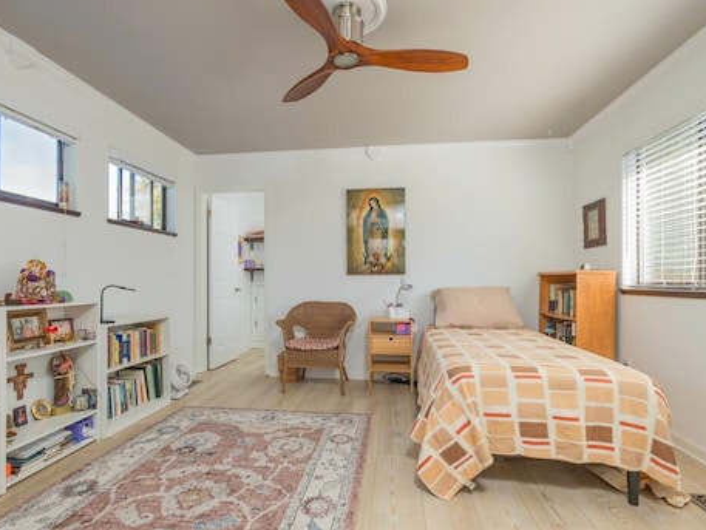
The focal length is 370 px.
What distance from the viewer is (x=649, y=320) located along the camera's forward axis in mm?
2659

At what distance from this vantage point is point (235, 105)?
9.84 feet

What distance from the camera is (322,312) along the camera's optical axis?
153 inches

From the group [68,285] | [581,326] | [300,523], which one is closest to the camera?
[300,523]

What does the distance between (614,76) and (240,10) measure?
2.51m

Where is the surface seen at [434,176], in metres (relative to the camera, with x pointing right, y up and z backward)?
(0.84, 0.91, -3.96)

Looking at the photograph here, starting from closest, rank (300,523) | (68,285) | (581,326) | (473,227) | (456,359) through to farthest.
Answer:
1. (300,523)
2. (456,359)
3. (68,285)
4. (581,326)
5. (473,227)

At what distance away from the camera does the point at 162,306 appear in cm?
358

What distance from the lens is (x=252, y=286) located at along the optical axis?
5.81 meters

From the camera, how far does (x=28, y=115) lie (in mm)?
2252

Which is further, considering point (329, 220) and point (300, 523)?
point (329, 220)

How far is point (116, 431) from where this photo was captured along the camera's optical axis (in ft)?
8.12

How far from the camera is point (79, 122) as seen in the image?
2.66m

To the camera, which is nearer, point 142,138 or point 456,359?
point 456,359

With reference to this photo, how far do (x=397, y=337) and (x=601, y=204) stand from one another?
2102 mm

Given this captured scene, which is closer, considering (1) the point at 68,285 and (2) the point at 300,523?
(2) the point at 300,523

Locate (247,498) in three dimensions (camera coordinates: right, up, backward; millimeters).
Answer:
(-514, -1136, -1732)

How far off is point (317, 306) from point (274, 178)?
1506mm

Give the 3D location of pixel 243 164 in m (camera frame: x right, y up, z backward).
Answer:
(-1.25, 1.12, -4.18)

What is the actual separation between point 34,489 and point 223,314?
9.32ft

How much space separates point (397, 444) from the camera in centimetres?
236

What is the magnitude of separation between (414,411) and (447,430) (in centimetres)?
120

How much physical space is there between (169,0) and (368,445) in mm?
2712
